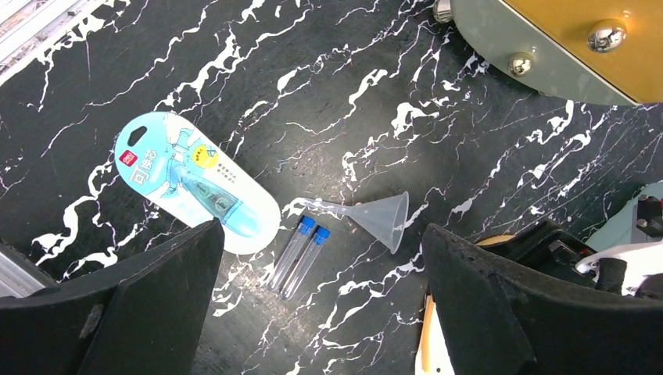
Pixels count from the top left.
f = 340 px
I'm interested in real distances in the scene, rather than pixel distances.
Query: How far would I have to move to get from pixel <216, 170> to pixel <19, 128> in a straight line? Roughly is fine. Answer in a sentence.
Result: They're about 16 centimetres apart.
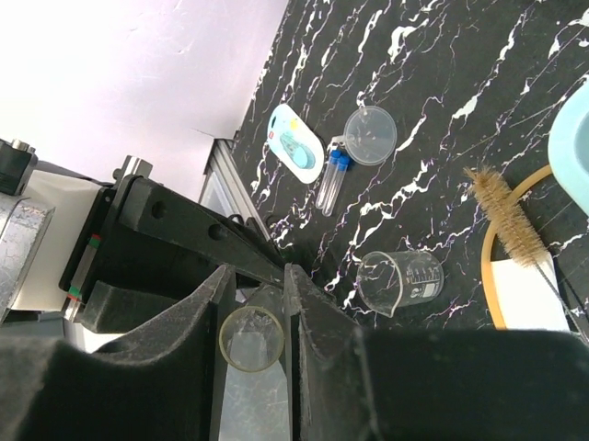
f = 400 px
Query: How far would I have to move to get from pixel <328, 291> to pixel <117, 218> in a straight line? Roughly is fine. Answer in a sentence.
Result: They're about 41 centimetres apart.
